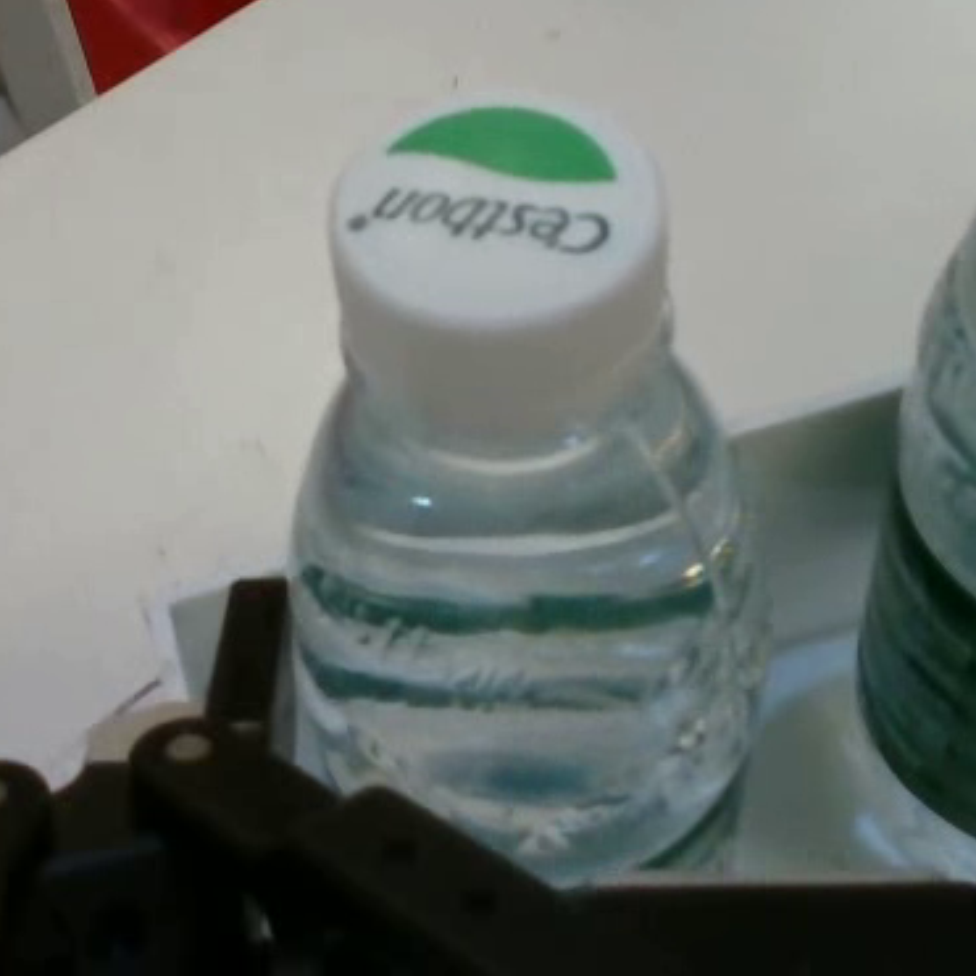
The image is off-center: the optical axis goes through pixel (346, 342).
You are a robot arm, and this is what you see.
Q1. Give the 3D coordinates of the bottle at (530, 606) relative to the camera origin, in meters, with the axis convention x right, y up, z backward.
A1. (0.020, -0.028, -0.170)

